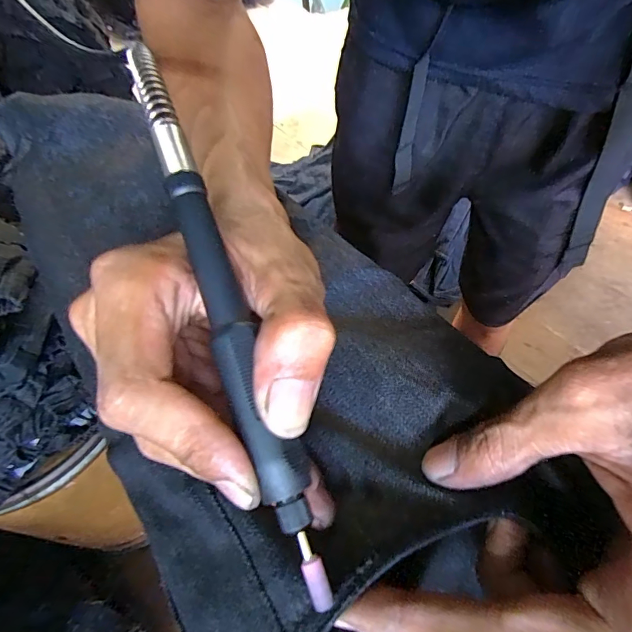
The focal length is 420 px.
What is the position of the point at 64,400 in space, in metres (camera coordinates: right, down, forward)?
(-0.337, 0.115, 0.616)

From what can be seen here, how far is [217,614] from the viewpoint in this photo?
151 millimetres

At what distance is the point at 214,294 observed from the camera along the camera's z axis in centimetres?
15.2

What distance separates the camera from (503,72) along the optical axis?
0.383 meters

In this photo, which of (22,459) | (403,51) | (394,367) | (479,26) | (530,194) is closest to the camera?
(394,367)

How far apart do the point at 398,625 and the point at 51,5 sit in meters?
1.906

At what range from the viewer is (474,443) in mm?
146

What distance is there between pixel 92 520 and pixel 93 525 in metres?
0.021

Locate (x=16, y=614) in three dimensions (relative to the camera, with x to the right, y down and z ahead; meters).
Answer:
(-0.700, 0.707, 1.067)

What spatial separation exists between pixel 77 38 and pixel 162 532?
1.861m

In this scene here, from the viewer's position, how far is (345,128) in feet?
1.730

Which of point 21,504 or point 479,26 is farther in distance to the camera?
point 21,504

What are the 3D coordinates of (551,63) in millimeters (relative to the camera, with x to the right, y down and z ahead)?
(209, -223, 361)

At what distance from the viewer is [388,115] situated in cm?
46.8

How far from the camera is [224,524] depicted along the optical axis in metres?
0.163

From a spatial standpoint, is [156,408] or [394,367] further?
[394,367]

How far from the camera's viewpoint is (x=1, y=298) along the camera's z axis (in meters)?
0.475

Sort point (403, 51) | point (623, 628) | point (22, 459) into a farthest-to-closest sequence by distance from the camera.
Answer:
point (22, 459), point (403, 51), point (623, 628)

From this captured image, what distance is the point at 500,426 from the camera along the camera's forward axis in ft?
0.455

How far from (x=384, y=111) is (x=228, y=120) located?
0.267 metres

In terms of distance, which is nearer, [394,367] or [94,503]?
[394,367]

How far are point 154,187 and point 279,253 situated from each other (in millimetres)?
180

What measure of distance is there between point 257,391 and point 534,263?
508 millimetres
